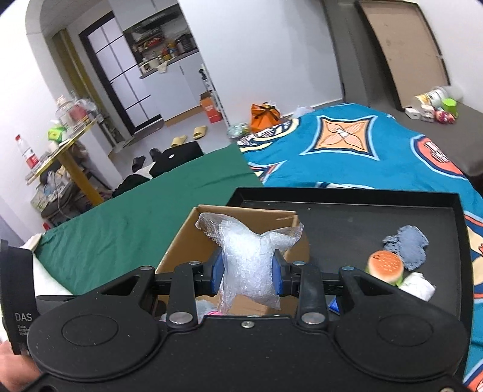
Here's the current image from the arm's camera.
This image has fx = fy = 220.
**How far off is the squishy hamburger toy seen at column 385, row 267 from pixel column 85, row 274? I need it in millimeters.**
656 millimeters.

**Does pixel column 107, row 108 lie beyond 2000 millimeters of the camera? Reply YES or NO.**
YES.

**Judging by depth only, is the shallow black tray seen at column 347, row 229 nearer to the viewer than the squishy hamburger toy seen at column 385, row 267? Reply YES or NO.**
NO.

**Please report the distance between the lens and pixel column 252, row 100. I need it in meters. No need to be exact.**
1.45 meters.

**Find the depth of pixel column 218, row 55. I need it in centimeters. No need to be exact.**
123 centimeters.

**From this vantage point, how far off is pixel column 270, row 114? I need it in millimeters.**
1332 millimeters.

